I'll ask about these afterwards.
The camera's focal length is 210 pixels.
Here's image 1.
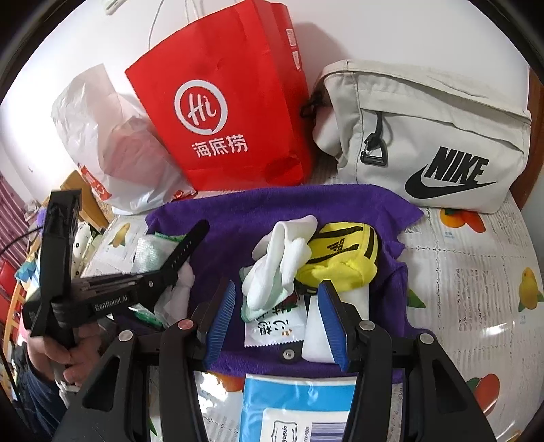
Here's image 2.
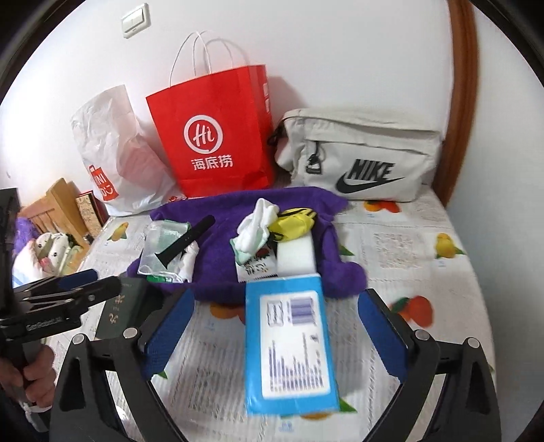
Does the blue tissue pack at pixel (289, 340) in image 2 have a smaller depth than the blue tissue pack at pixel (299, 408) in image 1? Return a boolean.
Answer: False
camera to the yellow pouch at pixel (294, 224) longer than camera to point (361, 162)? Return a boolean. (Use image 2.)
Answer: False
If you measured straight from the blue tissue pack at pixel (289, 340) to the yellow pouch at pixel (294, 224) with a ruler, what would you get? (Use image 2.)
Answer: Roughly 15.1cm.
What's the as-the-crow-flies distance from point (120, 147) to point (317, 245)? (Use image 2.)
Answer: Roughly 44.0cm.
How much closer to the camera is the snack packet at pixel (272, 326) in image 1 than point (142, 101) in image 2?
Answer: 21.4cm.
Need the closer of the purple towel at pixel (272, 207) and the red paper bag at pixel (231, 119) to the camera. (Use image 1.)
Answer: The red paper bag.
